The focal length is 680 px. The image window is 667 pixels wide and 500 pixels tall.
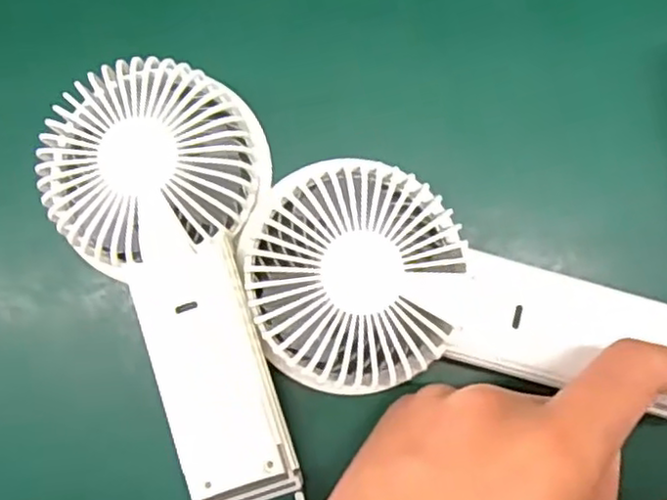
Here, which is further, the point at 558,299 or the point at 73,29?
the point at 73,29

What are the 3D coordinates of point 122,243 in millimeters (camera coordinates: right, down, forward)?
(-76, -2, 238)

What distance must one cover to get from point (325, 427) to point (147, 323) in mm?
82

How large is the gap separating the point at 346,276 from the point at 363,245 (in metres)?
0.012

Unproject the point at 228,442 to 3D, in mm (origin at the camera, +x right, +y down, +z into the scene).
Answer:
(-37, 68, 241)

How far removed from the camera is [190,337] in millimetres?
242

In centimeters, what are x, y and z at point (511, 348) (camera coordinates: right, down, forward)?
(6.2, 3.4, 24.4)

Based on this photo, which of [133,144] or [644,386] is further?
[133,144]

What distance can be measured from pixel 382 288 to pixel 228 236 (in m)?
0.061

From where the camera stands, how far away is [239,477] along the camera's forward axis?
0.240m

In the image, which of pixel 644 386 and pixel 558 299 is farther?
pixel 558 299

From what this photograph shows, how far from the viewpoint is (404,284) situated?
236mm

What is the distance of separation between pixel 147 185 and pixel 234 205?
0.033m

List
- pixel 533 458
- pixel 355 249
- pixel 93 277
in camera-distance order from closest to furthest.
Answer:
pixel 533 458
pixel 355 249
pixel 93 277

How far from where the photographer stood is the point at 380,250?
235mm

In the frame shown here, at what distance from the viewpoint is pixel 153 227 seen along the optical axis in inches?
9.39

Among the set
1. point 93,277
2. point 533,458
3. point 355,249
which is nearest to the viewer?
point 533,458

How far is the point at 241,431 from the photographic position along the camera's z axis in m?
0.241

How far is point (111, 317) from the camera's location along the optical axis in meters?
0.276

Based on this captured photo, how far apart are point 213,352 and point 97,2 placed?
0.546 feet

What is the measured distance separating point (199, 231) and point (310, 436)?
0.095m

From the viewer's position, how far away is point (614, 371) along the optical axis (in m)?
0.210

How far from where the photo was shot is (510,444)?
7.90 inches
